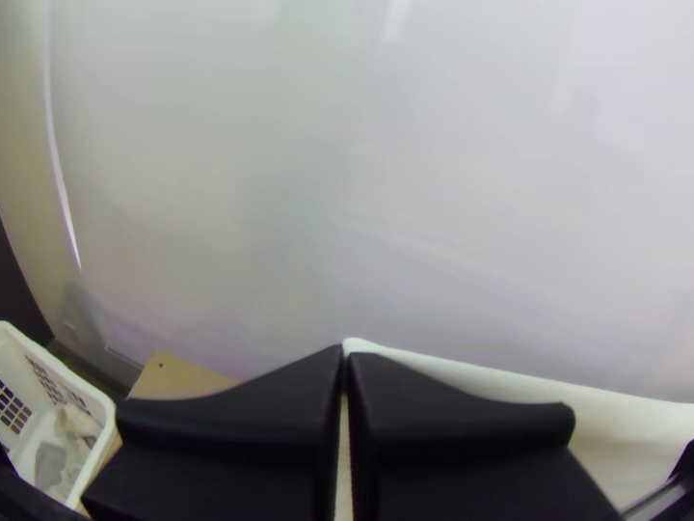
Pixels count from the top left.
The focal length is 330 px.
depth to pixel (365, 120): 35cm
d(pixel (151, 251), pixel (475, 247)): 54cm
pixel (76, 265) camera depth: 64cm
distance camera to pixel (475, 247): 41cm
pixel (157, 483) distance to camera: 3cm
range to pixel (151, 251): 54cm
